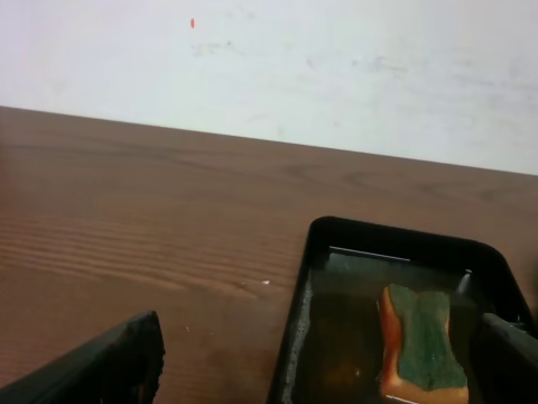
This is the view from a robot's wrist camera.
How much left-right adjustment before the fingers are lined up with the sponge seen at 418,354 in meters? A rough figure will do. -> right 0.07 m
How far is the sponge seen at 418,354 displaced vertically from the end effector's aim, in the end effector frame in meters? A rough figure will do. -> down 0.13 m
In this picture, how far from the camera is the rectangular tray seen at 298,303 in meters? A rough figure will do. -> 0.31 m
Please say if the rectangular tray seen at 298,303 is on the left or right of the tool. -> left
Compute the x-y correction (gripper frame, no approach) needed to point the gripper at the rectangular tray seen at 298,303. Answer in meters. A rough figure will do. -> left 0.02 m / down 0.14 m
